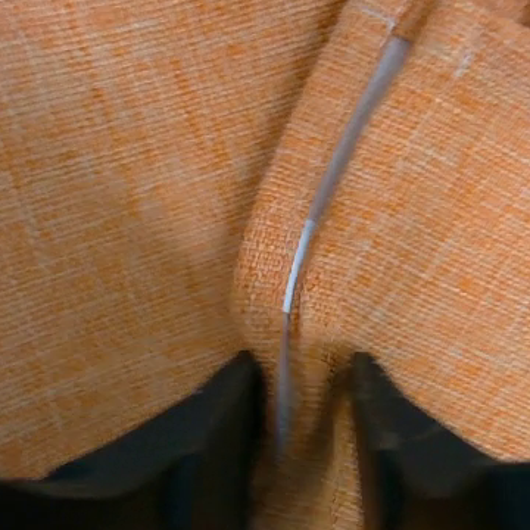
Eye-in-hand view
> Give the lateral move that would center the gripper on the cloth at column 99, row 147. Answer in millimeters.
50 mm to the left
> If the end effector travels 20 mm straight along where it's pointed, does it stop short of the cloth at column 99, row 147?
yes
